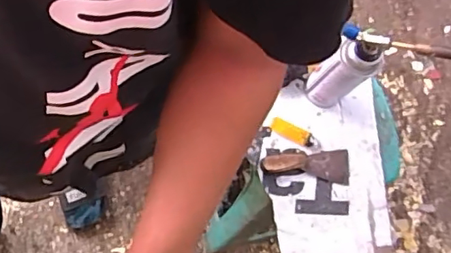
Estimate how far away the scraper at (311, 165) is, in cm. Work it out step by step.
Opposite edges: (261, 166), (349, 166)
Real size ≈ 14.4 cm
Size in the image = 349 - 261 = 88 px
Focal length ≈ 540 px
Distance from the camera = focal length · real size / size in the image = 540 · 14.4 / 88 = 88.4 cm
